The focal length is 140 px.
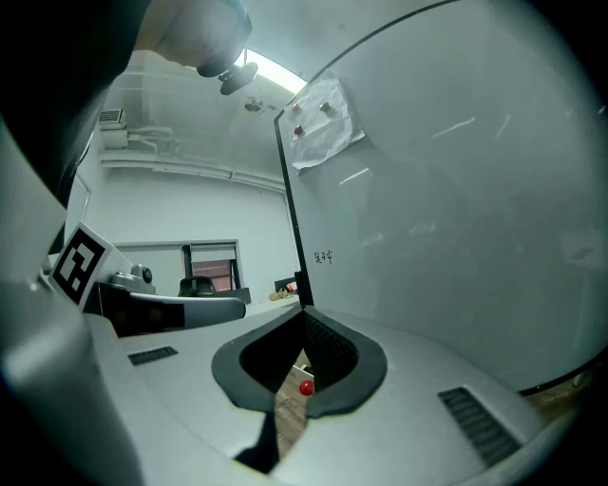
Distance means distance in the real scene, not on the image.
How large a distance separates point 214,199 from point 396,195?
2.548 meters

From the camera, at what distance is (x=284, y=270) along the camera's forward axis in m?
2.542

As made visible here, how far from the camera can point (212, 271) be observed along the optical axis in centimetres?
202.3

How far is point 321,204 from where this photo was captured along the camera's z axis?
1.031 ft

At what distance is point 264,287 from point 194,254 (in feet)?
3.941

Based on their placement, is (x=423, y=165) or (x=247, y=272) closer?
(x=423, y=165)

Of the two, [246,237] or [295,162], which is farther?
[246,237]

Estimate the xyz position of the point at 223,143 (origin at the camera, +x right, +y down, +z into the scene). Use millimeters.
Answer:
(-1418, -1681, 2043)

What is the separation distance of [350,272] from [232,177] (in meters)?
2.482

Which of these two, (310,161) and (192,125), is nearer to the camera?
(310,161)

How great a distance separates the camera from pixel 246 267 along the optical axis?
2161 mm

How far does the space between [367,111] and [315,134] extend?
13.8cm

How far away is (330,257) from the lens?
0.302 meters

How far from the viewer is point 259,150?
2.477 metres

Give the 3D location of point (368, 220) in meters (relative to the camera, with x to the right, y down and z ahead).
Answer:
(0.113, -0.034, 0.242)

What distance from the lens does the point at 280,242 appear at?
8.759 ft

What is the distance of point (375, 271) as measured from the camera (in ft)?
0.766

